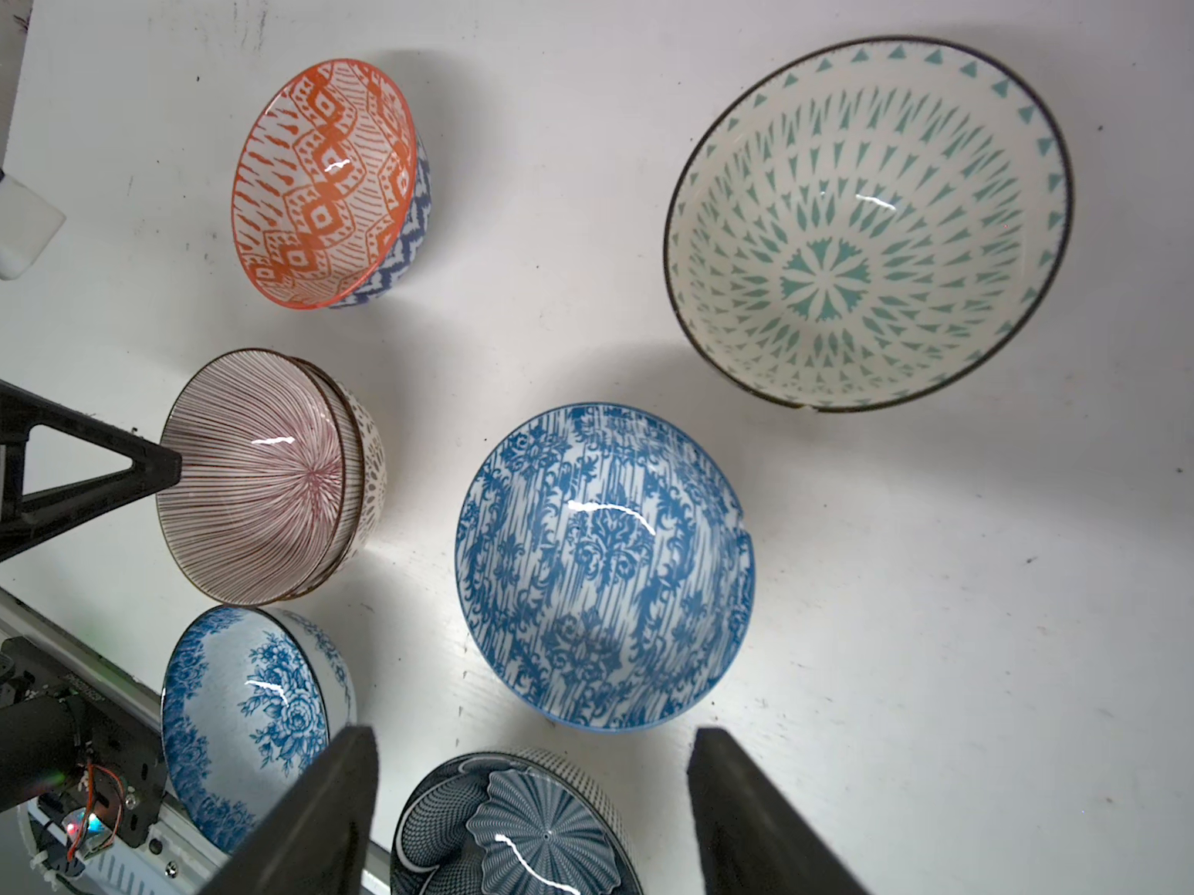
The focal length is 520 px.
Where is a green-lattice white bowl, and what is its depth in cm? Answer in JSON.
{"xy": [870, 214], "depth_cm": 21.3}
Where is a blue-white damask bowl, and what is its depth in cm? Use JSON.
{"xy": [603, 538], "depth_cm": 24.6}
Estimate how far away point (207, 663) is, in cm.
29.7
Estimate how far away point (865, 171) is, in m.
0.207
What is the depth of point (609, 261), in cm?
26.0
